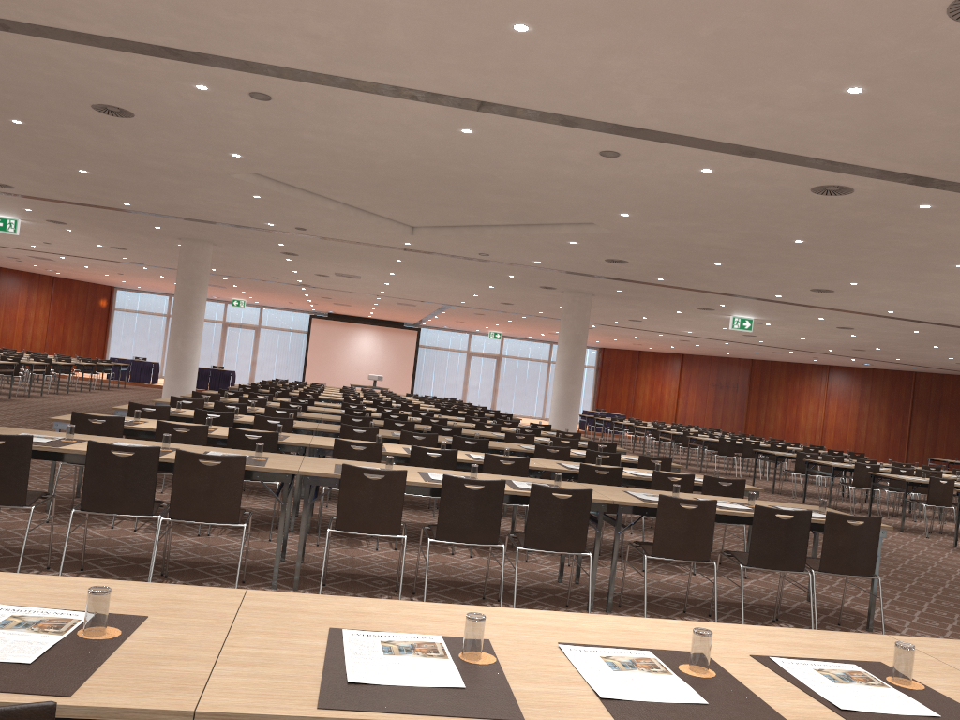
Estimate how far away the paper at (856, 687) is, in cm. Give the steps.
Endpoints: (772, 657), (939, 716)
Real size ~ 50.6 cm
Size in pixels = sqrt((939 - 772)**2 + (716 - 657)**2) = 177 px
Focal length ~ 830 px
Depth = focal length * real size / size in pixels = 830 * 50.6 / 177 = 237.3 cm
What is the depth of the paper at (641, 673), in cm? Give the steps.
Endpoints: (559, 645), (706, 703)
Real size ~ 43.0 cm
Size in pixels = sqrt((706 - 559)**2 + (703 - 645)**2) = 158 px
Depth = focal length * real size / size in pixels = 830 * 43.0 / 158 = 225.9 cm
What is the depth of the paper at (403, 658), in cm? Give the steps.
Endpoints: (344, 657), (455, 664)
Real size ~ 29.2 cm
Size in pixels = sqrt((455 - 344)**2 + (664 - 657)**2) = 111 px
Depth = focal length * real size / size in pixels = 830 * 29.2 / 111 = 218.3 cm
